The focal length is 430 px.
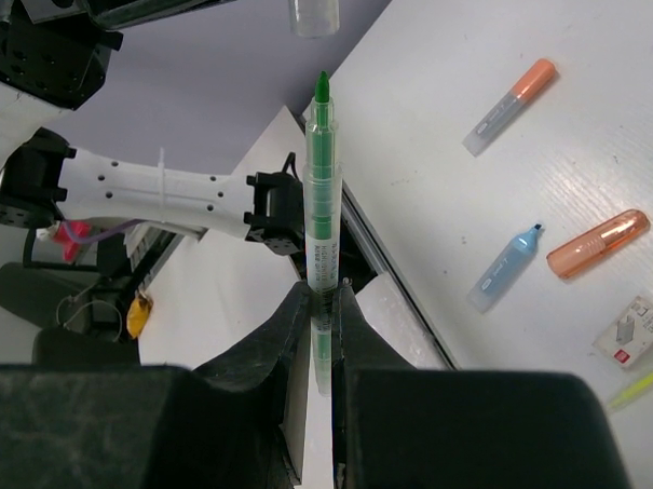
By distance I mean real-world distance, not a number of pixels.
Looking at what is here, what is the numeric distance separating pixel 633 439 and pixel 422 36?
523 millimetres

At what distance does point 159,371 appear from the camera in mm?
34

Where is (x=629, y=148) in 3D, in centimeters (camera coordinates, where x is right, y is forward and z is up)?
(27.4, 36.9, 8.7)

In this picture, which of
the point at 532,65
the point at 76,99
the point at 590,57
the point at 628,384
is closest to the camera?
the point at 76,99

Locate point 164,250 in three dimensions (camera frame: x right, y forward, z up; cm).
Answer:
(-37.2, 98.4, -1.5)

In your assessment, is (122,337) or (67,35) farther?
(122,337)

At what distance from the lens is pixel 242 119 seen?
0.746m

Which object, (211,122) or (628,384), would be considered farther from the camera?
(211,122)

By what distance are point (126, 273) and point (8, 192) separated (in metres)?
1.461

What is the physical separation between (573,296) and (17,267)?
8.908ft

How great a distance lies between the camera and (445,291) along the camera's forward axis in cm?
46.4

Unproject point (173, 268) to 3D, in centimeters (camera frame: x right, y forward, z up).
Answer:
(-32.7, 91.4, -5.1)

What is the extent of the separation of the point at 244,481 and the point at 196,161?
77.7 centimetres

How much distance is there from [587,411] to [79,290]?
290.1 cm

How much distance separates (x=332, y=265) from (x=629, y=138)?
378 mm

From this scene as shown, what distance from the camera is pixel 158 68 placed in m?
0.634

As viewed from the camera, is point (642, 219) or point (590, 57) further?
point (590, 57)

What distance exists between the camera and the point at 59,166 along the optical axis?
0.423 metres

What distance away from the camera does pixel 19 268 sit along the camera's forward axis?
7.631ft

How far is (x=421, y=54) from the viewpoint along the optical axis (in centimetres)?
57.2

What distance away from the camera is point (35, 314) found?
2.481 metres

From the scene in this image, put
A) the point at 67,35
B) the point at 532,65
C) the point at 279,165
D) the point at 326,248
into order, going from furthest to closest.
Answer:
1. the point at 279,165
2. the point at 532,65
3. the point at 67,35
4. the point at 326,248

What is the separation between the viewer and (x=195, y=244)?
87.0cm
